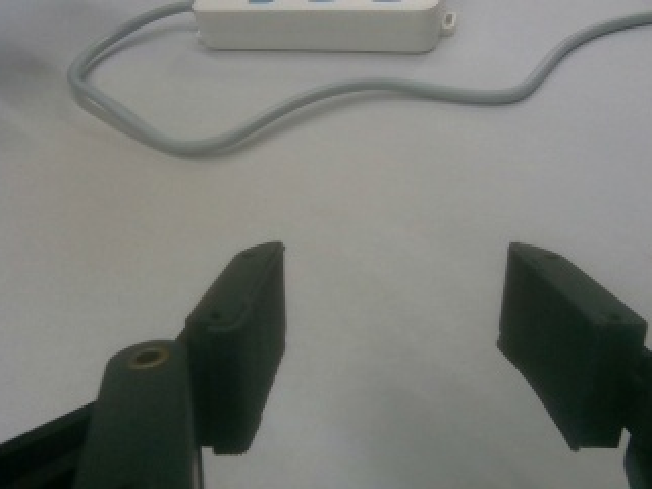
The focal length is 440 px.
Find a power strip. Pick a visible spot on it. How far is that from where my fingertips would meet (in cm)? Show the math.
Where the fingertips would meet: pixel (390, 270), depth ≈ 11.2 cm
Power strip: pixel (394, 25), depth ≈ 27.2 cm
Forward = object depth - fingertip depth = 27.2 - 11.2 = 16.0 cm
Right of the fingertips ≈ 1.5 cm
Down from the fingertips ≈ -14.1 cm
Distance = √(forward² + right² + down²) = √(16.0² + 1.5² + (-14.1)²) = 21.4 cm
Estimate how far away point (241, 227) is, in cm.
21.0
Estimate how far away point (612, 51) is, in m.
0.26
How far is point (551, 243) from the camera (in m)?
0.19
